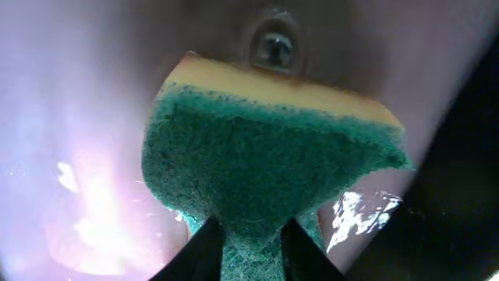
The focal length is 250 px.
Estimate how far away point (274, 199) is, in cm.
7.5
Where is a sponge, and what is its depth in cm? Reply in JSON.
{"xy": [263, 140], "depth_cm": 6.4}
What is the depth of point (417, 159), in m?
0.097
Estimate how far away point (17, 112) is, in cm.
8.5
